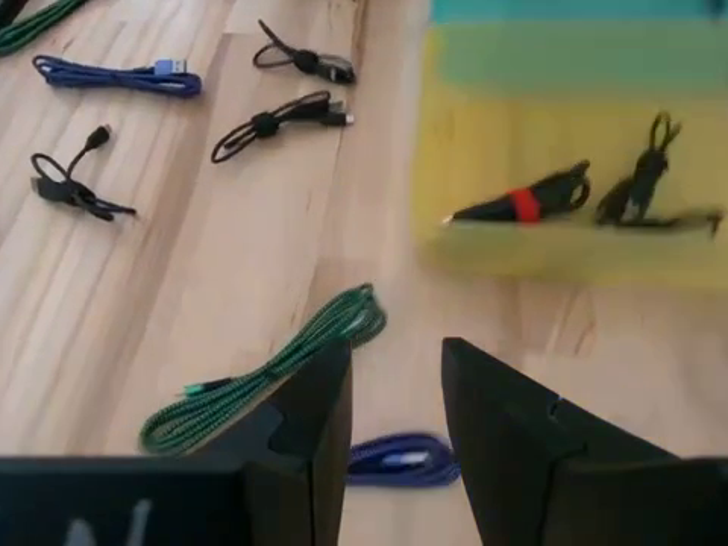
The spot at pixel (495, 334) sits 0.315 m from the camera.
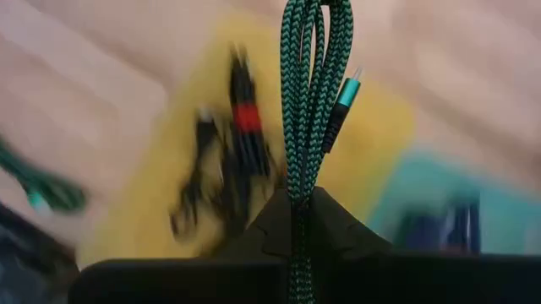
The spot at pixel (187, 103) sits 0.296 m from the camera.
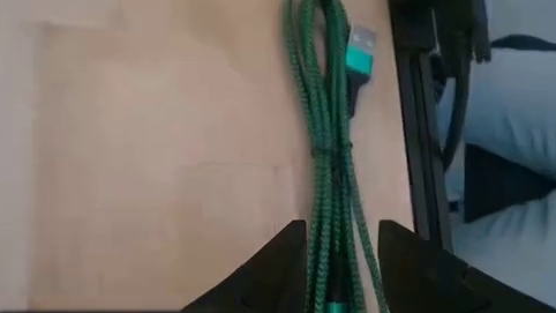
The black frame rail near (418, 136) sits 0.174 m from the camera.
